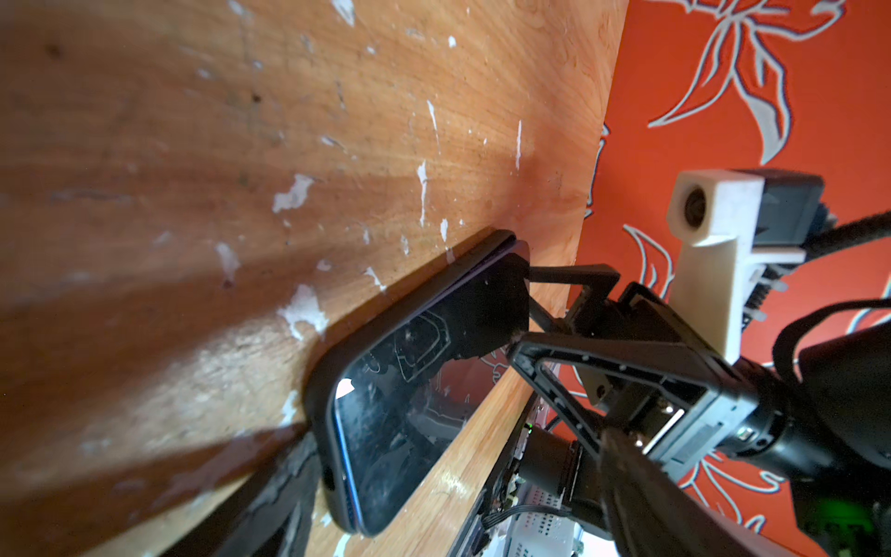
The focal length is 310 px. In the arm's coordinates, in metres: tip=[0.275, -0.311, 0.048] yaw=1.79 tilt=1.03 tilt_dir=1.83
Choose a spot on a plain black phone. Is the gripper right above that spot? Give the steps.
Plain black phone: pixel (397, 387)
Spot straight below the gripper: (380, 409)
Offset right in the image ~ 0.009 m
Offset up in the image ~ 0.001 m
Image right, in the arm's axes = (cos(yaw), sin(yaw)) = (cos(1.79), sin(1.79)) = (-0.217, 0.976)
Image up, in the arm's axes = (-sin(yaw), cos(yaw)) = (-0.976, -0.217)
Move = offset right * image right + offset up * image up = 0.009 * (-0.217, 0.976) + 0.001 * (-0.976, -0.217) = (-0.003, 0.009) m
Target = tip + move = (0.275, -0.311) + (-0.003, 0.009) = (0.272, -0.302) m
Distance to move = sqrt((-0.003)**2 + 0.009**2) = 0.009 m
Lined up (within 0.02 m)? 0.009 < 0.02, so yes
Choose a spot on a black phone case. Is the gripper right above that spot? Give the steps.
Black phone case: pixel (338, 358)
Spot straight below the gripper: (380, 409)
Offset right in the image ~ -0.007 m
Offset up in the image ~ 0.023 m
Image right, in the arm's axes = (cos(yaw), sin(yaw)) = (cos(1.79), sin(1.79)) = (-0.217, 0.976)
Image up, in the arm's axes = (-sin(yaw), cos(yaw)) = (-0.976, -0.217)
Move = offset right * image right + offset up * image up = -0.007 * (-0.217, 0.976) + 0.023 * (-0.976, -0.217) = (-0.021, -0.012) m
Target = tip + move = (0.275, -0.311) + (-0.021, -0.012) = (0.254, -0.323) m
Distance to move = sqrt((-0.021)**2 + (-0.012)**2) = 0.024 m
Lined up (within 0.02 m)? 0.024 >= 0.02, so no
